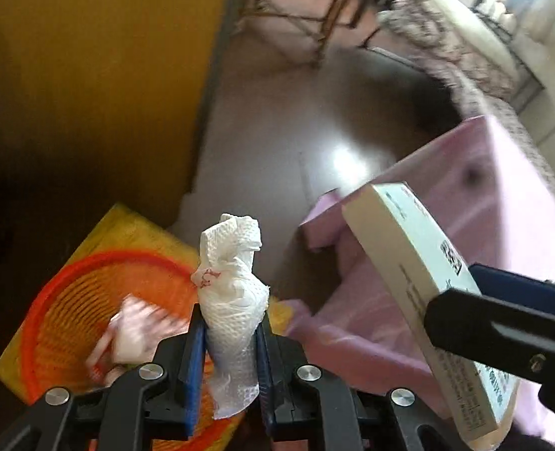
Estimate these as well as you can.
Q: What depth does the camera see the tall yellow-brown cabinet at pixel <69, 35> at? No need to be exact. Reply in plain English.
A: About 25 centimeters from the camera.
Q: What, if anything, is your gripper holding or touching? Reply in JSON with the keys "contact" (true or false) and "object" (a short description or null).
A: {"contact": true, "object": "crumpled white item"}
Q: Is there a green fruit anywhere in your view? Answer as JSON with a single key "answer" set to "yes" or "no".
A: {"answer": "no"}
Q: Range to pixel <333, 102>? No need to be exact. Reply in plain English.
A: 116 centimeters or so.
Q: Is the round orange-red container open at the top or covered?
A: Open at the top
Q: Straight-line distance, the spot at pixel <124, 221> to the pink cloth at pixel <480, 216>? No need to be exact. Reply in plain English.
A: I get 52 centimeters.
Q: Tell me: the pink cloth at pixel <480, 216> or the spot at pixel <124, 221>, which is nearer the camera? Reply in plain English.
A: Going with the pink cloth.
